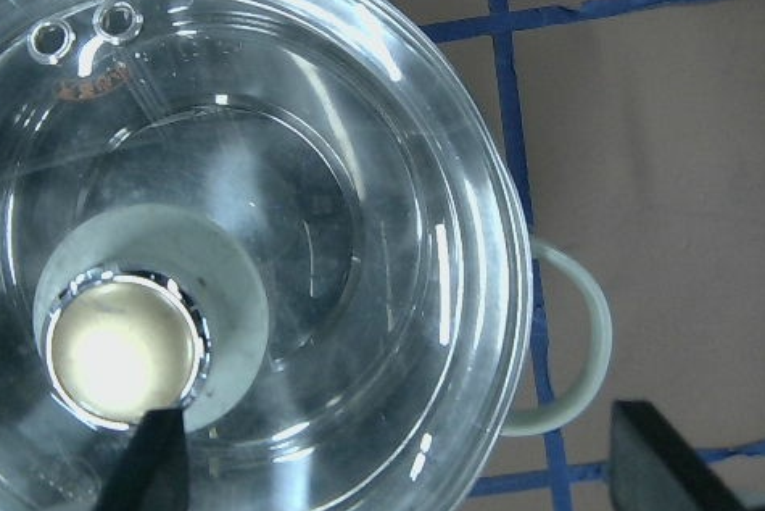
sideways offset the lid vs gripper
left by 8.8 centimeters
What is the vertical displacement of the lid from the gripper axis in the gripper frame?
up by 4.9 centimeters
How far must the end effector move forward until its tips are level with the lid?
about 18.7 centimeters
